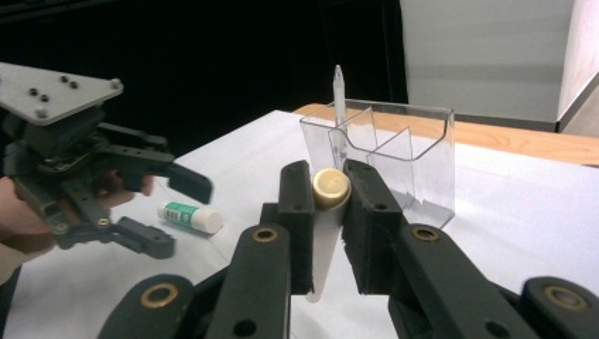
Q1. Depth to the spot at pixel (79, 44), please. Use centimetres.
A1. 90.4

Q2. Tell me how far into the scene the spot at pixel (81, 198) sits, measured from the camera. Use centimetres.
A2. 20.7

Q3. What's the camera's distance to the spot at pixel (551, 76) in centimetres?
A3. 131.8

